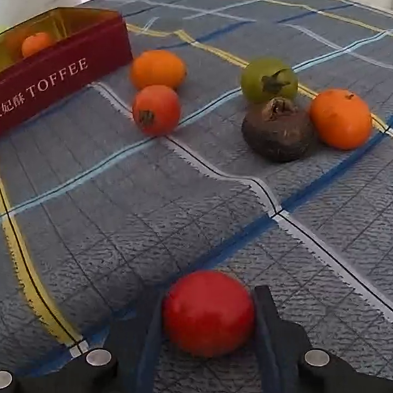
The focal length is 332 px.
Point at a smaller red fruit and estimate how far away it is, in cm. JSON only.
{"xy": [156, 109], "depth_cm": 19.0}
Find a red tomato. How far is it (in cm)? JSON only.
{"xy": [209, 312], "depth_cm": 9.9}
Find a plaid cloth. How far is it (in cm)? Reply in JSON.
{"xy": [365, 252], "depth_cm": 13.7}
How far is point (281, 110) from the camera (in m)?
0.174
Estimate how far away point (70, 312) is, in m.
0.123
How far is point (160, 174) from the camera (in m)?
0.186
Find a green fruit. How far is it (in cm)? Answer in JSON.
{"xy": [269, 81], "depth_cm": 19.5}
